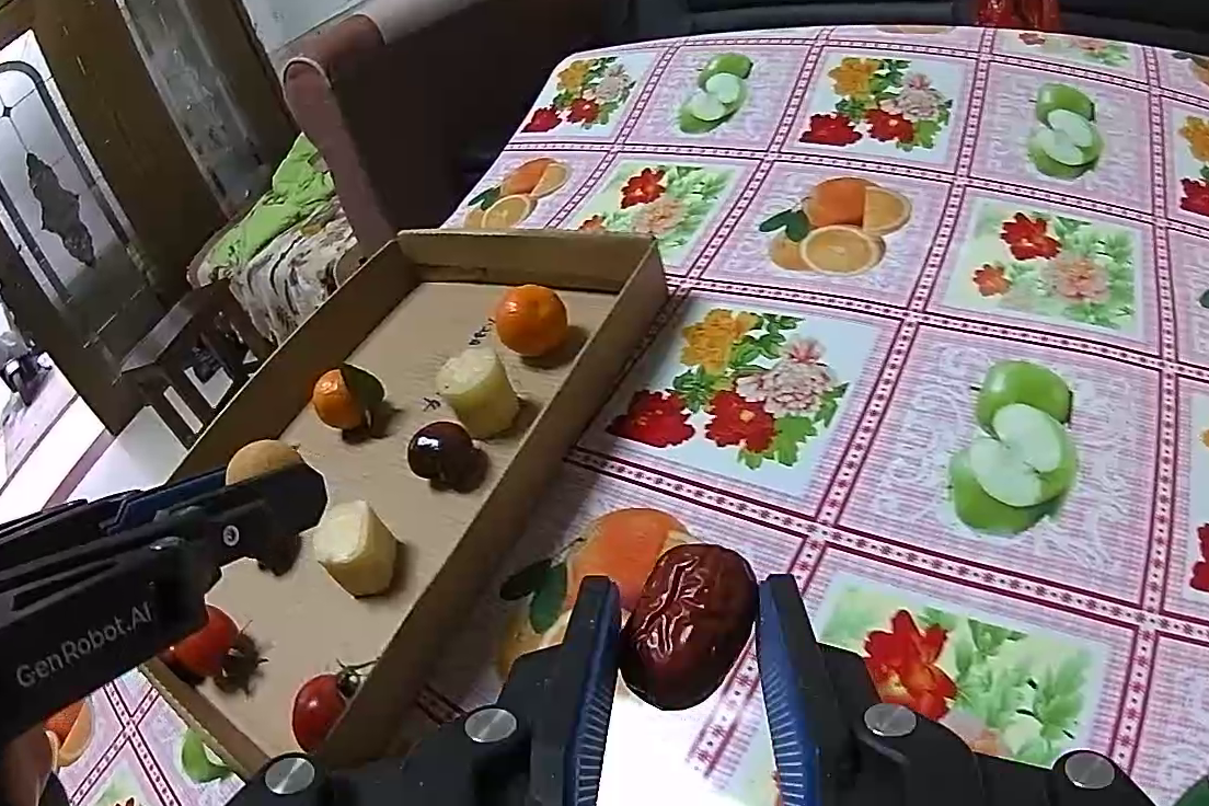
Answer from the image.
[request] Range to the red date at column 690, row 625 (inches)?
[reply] 4.3 in
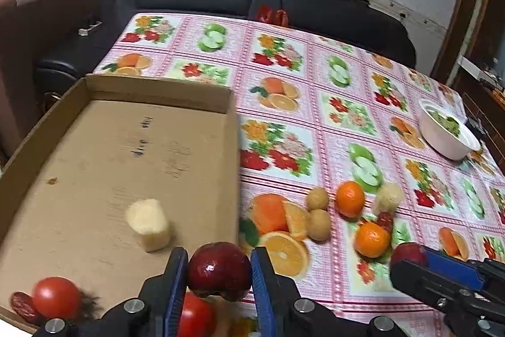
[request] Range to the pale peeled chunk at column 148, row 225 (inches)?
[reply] 7.5 in
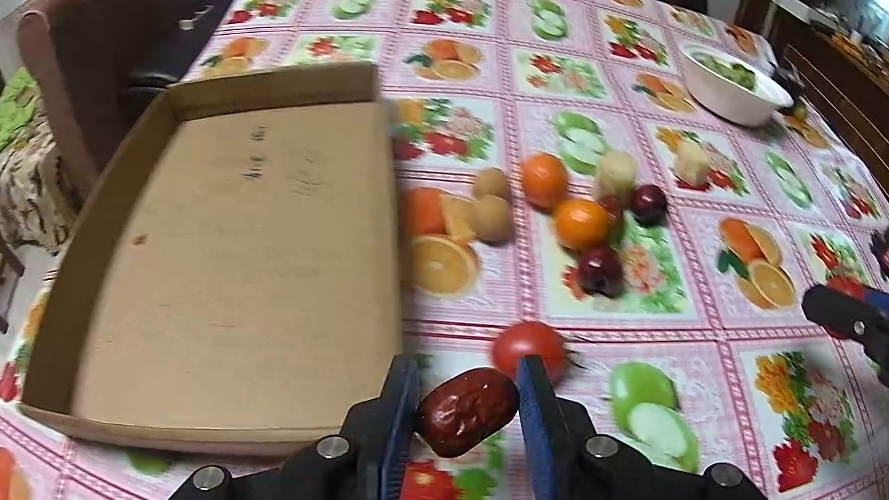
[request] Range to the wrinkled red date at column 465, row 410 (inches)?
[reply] 4.2 in
